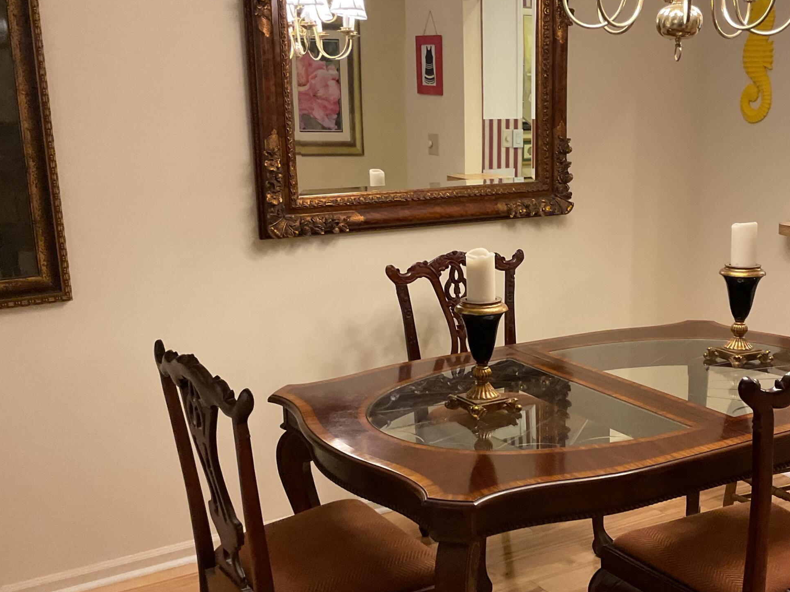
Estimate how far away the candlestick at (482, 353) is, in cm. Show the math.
Edges: (463, 299), (481, 415)
Real size ≈ 30.6 cm
Apparent size = √((481 - 463)² + (415 - 299)²) = 117 px
Focal length ≈ 1030 px
Depth = focal length × real size / apparent size = 1030 × 30.6 / 117 = 269.4 cm
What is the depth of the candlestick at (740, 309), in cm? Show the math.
Edges: (738, 267), (738, 367)
Real size ≈ 30.6 cm
Apparent size = 367 - 267 = 100 px
Depth = focal length × real size / apparent size = 1030 × 30.6 / 100 = 315.2 cm
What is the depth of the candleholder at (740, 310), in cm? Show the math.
Edges: (738, 267), (738, 367)
Real size ≈ 30.6 cm
Apparent size = 367 - 267 = 100 px
Depth = focal length × real size / apparent size = 1030 × 30.6 / 100 = 315.2 cm
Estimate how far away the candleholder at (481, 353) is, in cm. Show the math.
Edges: (463, 300), (481, 416)
Real size ≈ 30.7 cm
Apparent size = √((481 - 463)² + (416 - 300)²) = 117 px
Depth = focal length × real size / apparent size = 1030 × 30.7 / 117 = 270.3 cm
